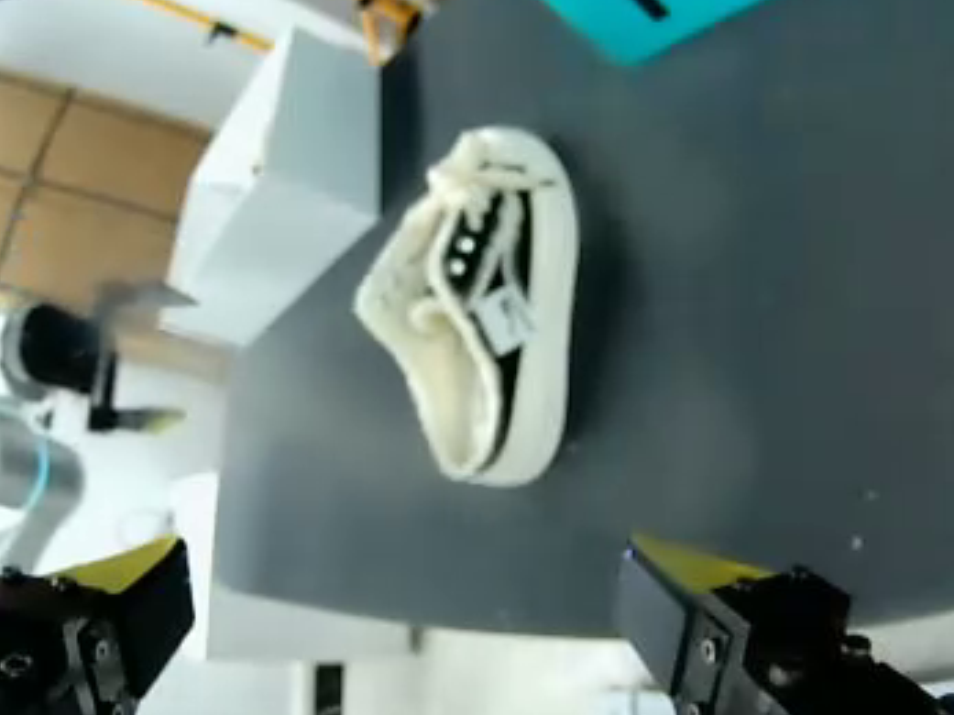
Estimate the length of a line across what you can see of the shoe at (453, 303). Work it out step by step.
Physical size ≈ 13.7 cm
Edge pixels: (358, 297), (569, 312)
Size in pixels = √((569 - 358)² + (312 - 297)²) = 212 px
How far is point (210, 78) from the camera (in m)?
1.993
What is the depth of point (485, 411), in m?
0.340
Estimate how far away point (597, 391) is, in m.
0.332
